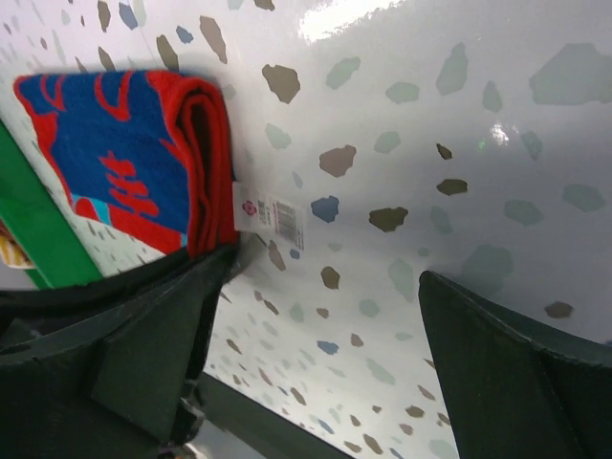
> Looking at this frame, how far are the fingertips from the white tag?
7.0 centimeters
